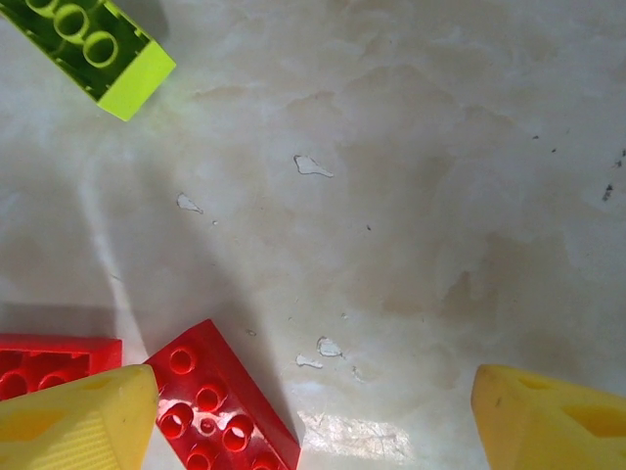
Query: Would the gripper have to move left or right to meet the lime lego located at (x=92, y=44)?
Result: Left.
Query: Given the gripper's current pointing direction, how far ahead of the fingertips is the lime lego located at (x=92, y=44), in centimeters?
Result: Around 9 centimeters.
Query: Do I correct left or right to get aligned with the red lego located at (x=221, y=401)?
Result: Left.
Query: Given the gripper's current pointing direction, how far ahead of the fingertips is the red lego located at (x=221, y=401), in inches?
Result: Around 1 inch.
